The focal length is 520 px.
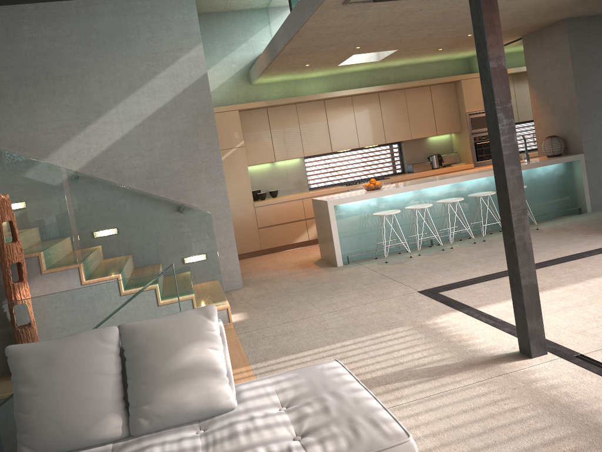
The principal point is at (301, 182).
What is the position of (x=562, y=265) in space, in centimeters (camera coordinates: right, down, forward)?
(272, 86, 539)

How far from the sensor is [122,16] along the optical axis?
6.29 metres

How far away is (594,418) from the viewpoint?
2.58m

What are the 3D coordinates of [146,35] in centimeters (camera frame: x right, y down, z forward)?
(-189, -180, 635)

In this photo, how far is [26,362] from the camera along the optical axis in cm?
229

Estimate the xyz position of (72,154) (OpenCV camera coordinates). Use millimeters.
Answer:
(-2714, -330, 6158)

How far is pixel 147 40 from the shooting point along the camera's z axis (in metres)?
6.36

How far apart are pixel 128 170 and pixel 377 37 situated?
369 centimetres

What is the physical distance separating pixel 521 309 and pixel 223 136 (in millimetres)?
6113

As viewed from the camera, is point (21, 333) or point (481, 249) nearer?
point (21, 333)

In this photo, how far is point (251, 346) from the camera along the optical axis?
4.41m

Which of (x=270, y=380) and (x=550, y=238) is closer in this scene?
(x=270, y=380)

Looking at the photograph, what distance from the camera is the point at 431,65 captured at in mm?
10191

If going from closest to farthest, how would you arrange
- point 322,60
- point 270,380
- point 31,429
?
point 31,429
point 270,380
point 322,60

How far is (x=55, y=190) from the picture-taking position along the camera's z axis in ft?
16.0

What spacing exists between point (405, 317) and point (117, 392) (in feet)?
9.13

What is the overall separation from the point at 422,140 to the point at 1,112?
716 centimetres

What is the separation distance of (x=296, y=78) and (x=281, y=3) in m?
1.44

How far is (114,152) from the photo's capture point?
6272 millimetres

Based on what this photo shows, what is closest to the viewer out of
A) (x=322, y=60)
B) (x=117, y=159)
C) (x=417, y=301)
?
(x=417, y=301)

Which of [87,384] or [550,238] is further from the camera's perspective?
[550,238]

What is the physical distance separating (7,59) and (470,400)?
592cm

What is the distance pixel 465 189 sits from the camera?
7.59 m
